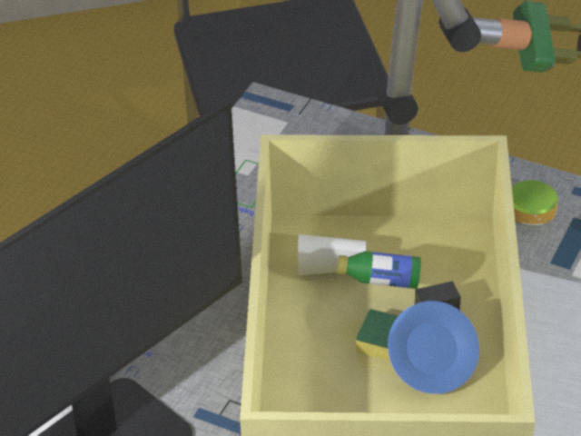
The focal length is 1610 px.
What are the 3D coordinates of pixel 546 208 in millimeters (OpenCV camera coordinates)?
(427, -16, 2684)

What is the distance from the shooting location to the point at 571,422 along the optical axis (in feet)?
7.85

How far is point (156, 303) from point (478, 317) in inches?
21.87

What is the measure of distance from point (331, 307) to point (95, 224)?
0.58 metres

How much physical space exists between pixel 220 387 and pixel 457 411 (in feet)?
1.19

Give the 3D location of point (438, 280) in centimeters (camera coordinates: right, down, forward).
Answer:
(24.0, 10.1, 261.2)

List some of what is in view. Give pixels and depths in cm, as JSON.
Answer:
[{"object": "bottle", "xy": [381, 269], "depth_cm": 250.8}, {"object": "can", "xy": [534, 203], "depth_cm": 269.4}]

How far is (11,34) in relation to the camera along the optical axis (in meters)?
4.55

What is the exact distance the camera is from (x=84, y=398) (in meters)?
2.29

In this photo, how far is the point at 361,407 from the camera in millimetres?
2420

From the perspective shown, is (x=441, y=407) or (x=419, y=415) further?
(x=441, y=407)

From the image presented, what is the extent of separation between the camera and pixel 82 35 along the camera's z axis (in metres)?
4.54

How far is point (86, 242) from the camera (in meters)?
2.11

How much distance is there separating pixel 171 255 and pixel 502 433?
20.52 inches

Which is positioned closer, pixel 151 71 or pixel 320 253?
pixel 320 253

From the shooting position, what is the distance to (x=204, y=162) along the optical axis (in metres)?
2.21

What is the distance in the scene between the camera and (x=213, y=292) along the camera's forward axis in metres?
2.38

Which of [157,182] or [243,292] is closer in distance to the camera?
[157,182]
